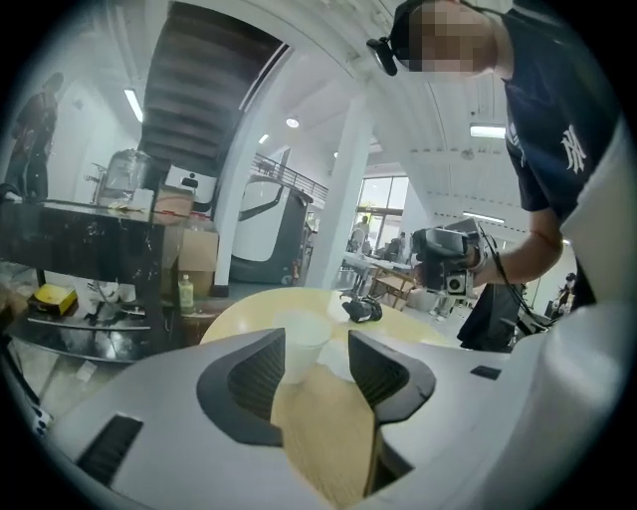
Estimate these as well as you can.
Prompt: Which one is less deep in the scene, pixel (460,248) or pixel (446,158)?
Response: That's pixel (460,248).

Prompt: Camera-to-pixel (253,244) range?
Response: Close to 130 cm.

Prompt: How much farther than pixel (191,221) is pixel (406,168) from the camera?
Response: Estimated 146 cm.

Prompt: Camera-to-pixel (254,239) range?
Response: Somewhere near 129 cm.

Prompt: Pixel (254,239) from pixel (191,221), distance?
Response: It comes to 57 cm.

